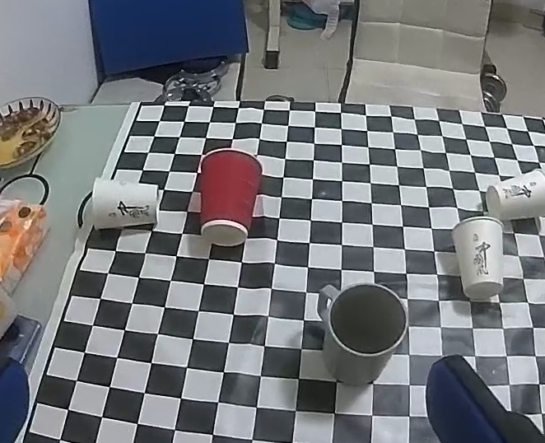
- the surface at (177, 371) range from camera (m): 0.58
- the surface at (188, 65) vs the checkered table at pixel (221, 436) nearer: checkered table at pixel (221, 436)
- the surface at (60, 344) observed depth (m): 0.60
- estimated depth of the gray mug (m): 0.56
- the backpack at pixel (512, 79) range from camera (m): Not in view
